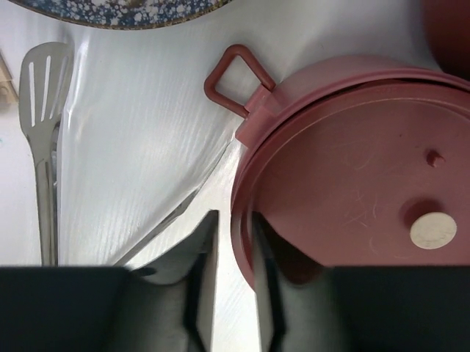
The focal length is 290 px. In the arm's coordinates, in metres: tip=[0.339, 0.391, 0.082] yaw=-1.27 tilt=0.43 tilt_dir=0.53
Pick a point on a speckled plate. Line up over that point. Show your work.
Speckled plate: at (101, 14)
Spot straight below the gripper: (234, 216)
Gap right in the image: about -0.077 m
Gap up in the image: about 0.097 m
Image right, in the arm's axes = (cos(yaw), sin(yaw)) = (cos(-1.27), sin(-1.27)) = (0.296, -0.955)
Image up, in the arm's axes = (-sin(yaw), cos(yaw)) = (0.955, 0.296)
Move = gap right * image right + gap up * image up = -0.077 * (0.296, -0.955) + 0.097 * (0.955, 0.296) = (0.070, 0.102) m
Target = tip + move = (0.339, 0.391) + (0.070, 0.102) = (0.409, 0.493) m
Length of the move = sqrt(0.070^2 + 0.102^2) = 0.124 m
Lined up before the move (within 0.02 m)? 0.124 >= 0.02, so no
